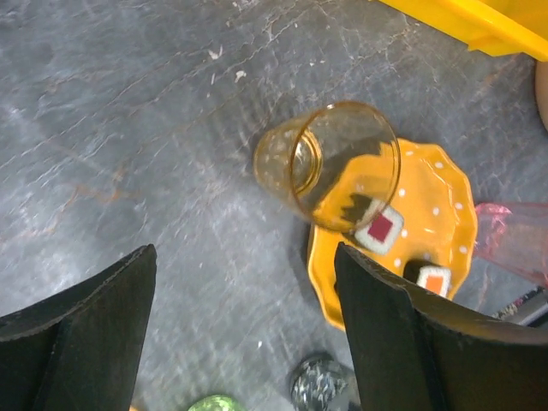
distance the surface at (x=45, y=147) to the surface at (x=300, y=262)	22.4 cm
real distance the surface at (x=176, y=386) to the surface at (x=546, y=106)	47.5 cm
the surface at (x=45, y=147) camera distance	24.2 cm
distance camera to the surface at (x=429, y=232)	38.6 cm
